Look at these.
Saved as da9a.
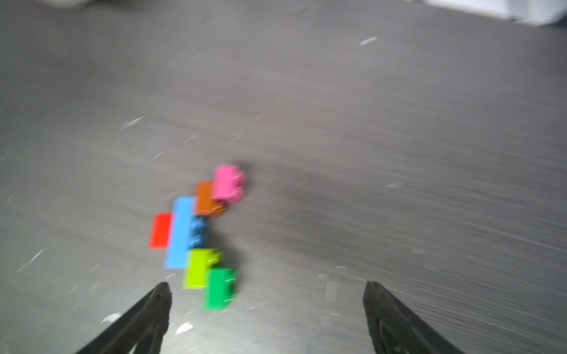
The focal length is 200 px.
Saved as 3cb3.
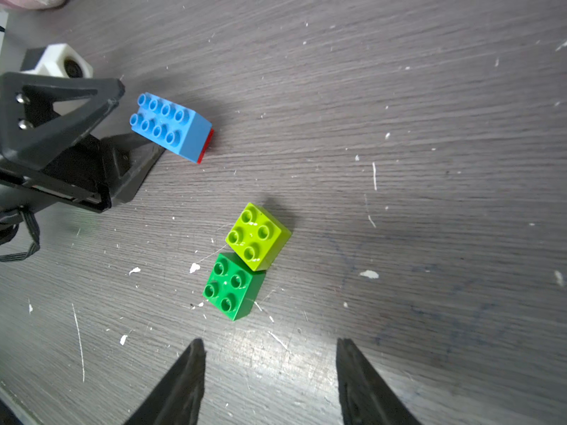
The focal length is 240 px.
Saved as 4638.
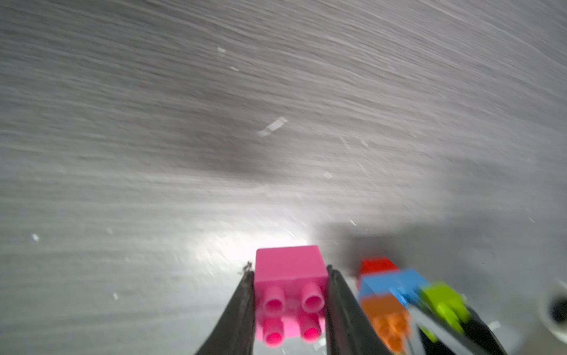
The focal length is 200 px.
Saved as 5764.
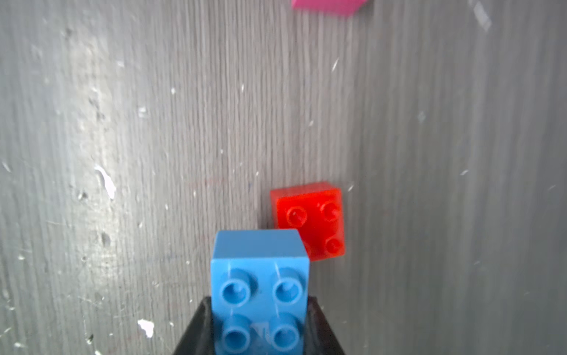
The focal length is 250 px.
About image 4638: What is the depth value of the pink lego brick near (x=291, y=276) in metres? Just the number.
0.079

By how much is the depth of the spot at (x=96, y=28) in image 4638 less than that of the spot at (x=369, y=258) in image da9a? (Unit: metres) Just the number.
0.103

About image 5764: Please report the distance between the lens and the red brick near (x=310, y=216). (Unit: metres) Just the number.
0.117

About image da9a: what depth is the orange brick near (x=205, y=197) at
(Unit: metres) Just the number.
0.202

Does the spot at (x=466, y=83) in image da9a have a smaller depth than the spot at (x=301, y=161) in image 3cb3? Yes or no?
No

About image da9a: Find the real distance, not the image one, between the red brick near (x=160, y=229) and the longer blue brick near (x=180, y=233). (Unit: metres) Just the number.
0.024

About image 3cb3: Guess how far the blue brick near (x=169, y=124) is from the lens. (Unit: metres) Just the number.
0.180

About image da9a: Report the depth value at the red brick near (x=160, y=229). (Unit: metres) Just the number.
0.198

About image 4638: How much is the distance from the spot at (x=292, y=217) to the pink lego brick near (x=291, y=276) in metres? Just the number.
0.089

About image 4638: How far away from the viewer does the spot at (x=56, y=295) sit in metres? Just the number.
0.128

